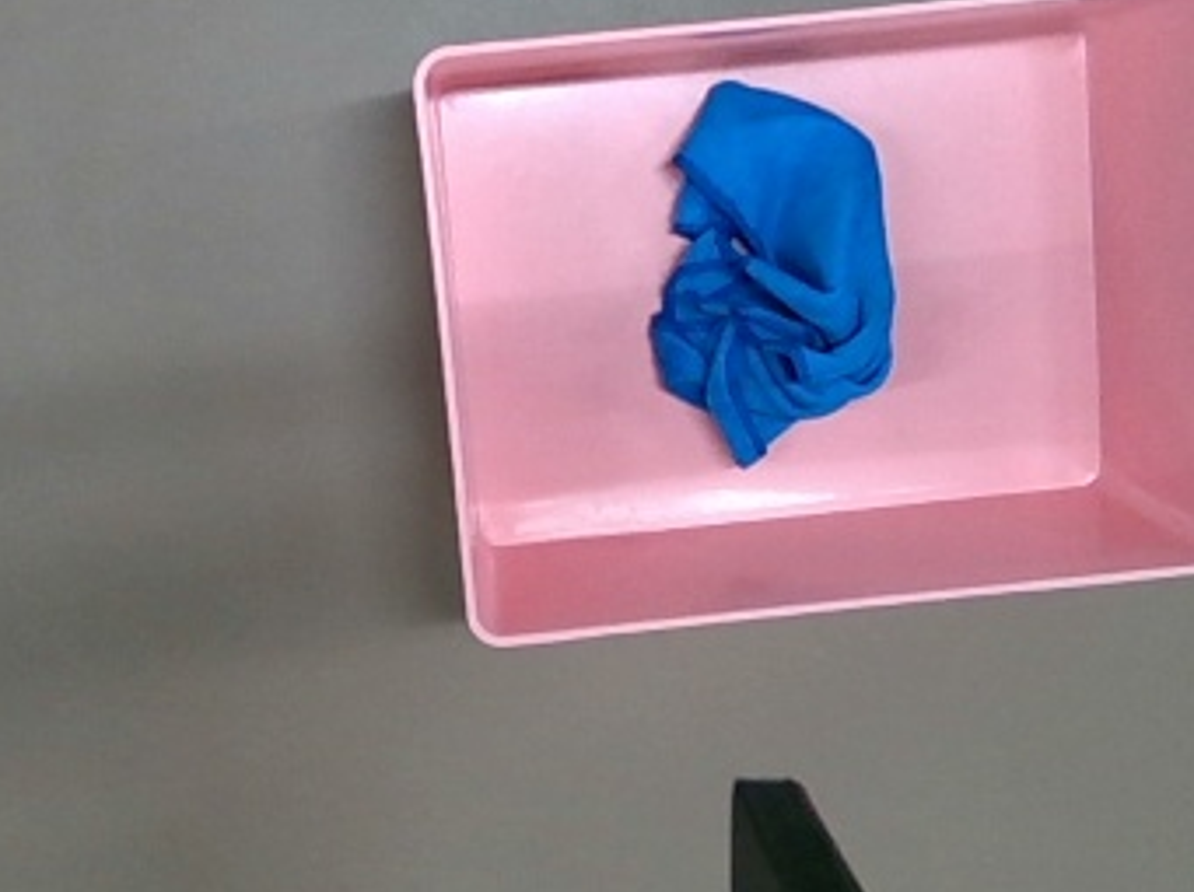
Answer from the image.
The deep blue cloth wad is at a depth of 58.9 cm.
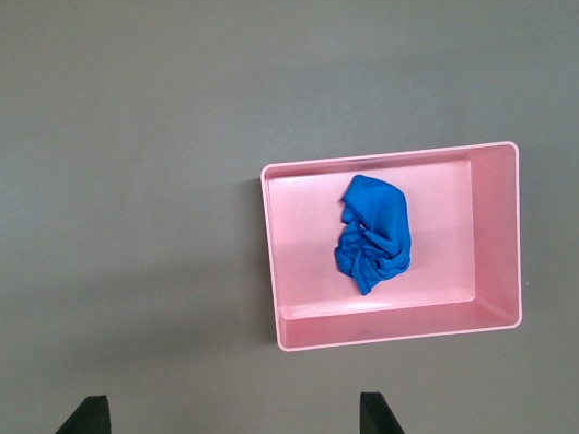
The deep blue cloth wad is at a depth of 58.9 cm.
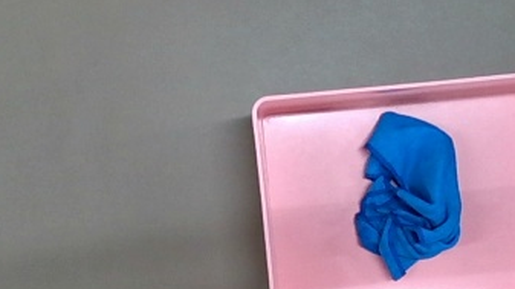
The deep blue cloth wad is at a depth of 59.0 cm.
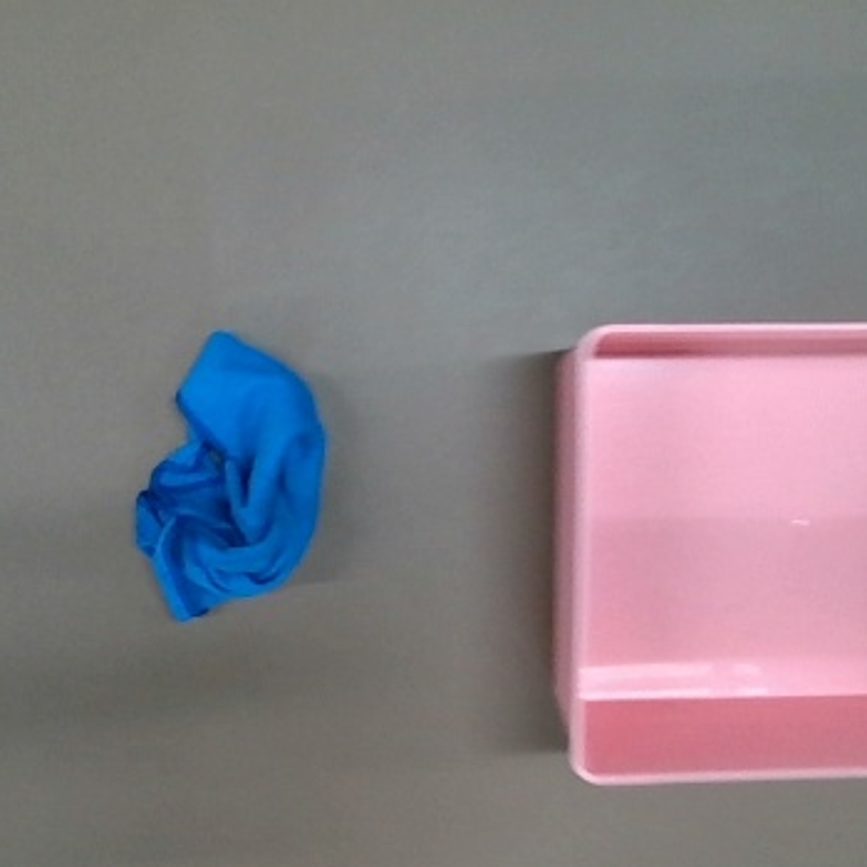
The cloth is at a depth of 56.7 cm.
